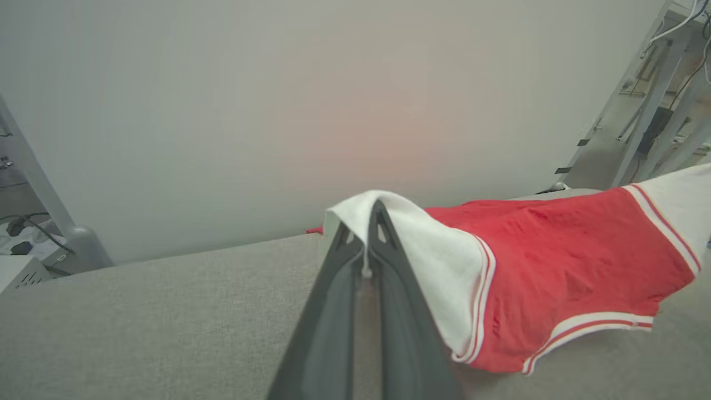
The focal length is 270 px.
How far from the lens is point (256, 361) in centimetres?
22.4

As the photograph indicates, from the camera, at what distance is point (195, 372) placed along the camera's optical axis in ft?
0.694

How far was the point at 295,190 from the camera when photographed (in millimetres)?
529

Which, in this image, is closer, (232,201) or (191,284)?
(191,284)

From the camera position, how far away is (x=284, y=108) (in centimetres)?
42.0

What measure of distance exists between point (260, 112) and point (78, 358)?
0.335 meters

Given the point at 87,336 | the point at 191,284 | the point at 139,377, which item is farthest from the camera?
the point at 191,284

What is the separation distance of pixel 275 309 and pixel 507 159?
594mm

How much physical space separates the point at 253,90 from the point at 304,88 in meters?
0.074

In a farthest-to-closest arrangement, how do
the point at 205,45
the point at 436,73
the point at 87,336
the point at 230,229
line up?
the point at 230,229 → the point at 436,73 → the point at 205,45 → the point at 87,336

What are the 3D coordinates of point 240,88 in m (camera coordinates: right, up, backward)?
(-0.156, 0.140, -0.371)

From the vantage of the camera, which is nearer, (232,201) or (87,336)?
(87,336)

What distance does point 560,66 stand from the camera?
513 mm

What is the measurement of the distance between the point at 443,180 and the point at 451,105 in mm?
176

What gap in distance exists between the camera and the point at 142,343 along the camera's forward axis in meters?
0.226

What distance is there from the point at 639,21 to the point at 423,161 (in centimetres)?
50.3

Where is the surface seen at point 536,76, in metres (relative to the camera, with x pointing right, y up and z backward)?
(0.353, 0.220, -0.514)

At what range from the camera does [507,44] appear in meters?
0.462

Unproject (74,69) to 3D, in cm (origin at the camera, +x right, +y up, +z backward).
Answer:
(-31.7, 13.8, -29.0)

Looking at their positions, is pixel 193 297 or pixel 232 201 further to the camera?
pixel 232 201

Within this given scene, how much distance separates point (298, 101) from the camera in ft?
1.383

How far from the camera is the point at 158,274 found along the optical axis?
0.978ft

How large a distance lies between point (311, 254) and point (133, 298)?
0.609ft
